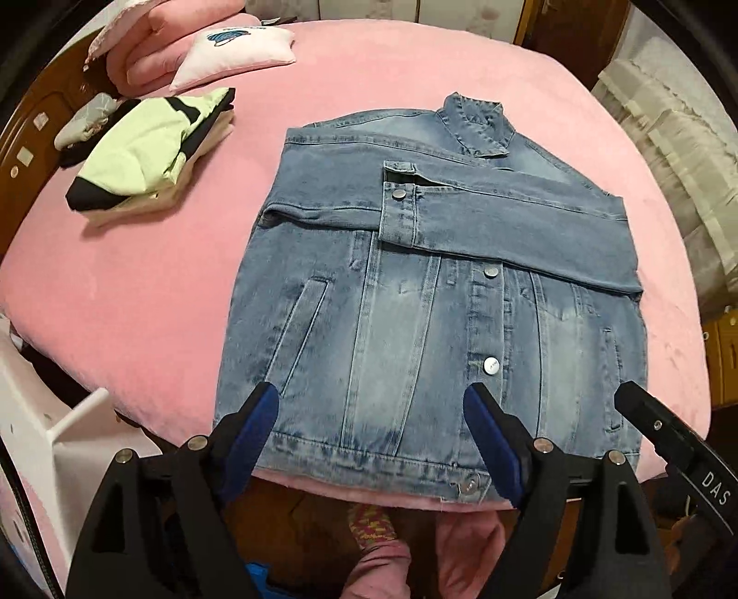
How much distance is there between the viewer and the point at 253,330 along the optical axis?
0.277m

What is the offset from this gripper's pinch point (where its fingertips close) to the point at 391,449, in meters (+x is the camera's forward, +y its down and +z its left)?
(0.108, 0.093, -0.022)

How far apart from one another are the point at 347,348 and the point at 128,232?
16.83 inches

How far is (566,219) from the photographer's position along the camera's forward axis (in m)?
0.341

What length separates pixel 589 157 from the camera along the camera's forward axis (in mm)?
414

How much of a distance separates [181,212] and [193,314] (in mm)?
191

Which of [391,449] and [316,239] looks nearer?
[391,449]

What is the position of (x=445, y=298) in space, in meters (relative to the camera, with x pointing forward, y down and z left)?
(0.290, -0.013, -0.082)

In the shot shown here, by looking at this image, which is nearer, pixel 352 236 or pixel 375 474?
pixel 375 474

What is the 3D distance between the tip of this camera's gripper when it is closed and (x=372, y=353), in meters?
0.139

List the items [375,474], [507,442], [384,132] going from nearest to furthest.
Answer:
1. [507,442]
2. [375,474]
3. [384,132]

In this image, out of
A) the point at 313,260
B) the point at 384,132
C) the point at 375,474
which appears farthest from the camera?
the point at 384,132

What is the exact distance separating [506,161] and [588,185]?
0.186 metres

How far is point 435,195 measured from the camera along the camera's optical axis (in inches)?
13.29

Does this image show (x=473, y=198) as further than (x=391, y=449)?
Yes

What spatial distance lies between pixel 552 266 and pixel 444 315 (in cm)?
17.4

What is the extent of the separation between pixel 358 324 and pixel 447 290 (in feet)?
0.328

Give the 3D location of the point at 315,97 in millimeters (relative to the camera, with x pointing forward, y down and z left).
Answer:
(461, -443, 109)

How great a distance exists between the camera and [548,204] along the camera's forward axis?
1.150 ft

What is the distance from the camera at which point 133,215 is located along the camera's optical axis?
0.354 m

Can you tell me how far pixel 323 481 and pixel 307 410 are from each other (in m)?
0.070

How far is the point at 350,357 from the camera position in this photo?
267mm

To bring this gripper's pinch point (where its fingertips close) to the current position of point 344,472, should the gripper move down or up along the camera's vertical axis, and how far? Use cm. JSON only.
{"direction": "down", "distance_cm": 11.3}

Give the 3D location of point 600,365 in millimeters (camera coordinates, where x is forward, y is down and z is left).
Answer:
(257, 67, -285)

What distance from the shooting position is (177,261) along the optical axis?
31.9 centimetres

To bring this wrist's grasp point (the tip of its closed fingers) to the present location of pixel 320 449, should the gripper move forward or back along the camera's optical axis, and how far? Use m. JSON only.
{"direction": "forward", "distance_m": 0.105}

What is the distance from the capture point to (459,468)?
0.231m
